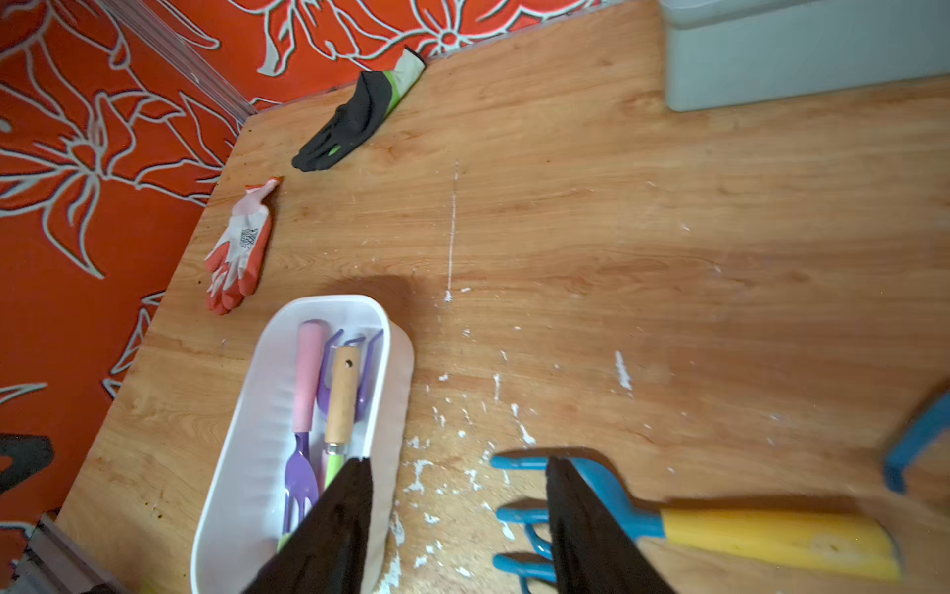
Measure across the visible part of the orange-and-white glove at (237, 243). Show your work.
Real size ≈ 20.3 cm
Edges: (220, 314), (251, 187)
Size in pixels = sqrt((251 - 220)^2 + (314 - 187)^2) = 131 px
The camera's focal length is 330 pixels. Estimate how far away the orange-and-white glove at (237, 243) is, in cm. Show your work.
Depth = focal length * real size / size in pixels = 330 * 20.3 / 131 = 51.1 cm
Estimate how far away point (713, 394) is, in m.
0.23
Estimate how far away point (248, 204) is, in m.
0.53
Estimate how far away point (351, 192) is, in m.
0.48
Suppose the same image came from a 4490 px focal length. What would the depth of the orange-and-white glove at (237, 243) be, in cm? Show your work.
Depth = focal length * real size / size in pixels = 4490 * 20.3 / 131 = 695.8 cm
